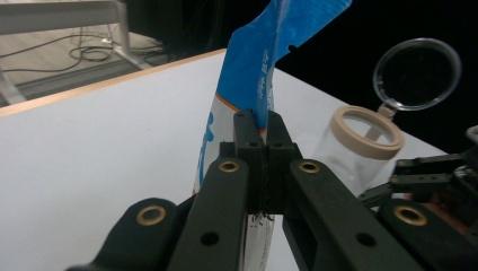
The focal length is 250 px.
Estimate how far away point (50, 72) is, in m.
1.52
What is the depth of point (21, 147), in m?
0.28
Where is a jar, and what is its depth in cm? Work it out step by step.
Pixel: (361, 141)
Opposite edges: (329, 122), (385, 167)
Apparent size = √((385 - 329)² + (167 - 122)²) = 72 px
Real size ≈ 7.8 cm
Depth = focal length × real size / apparent size = 250 × 7.8 / 72 = 27.1 cm
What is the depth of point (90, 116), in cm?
33.8
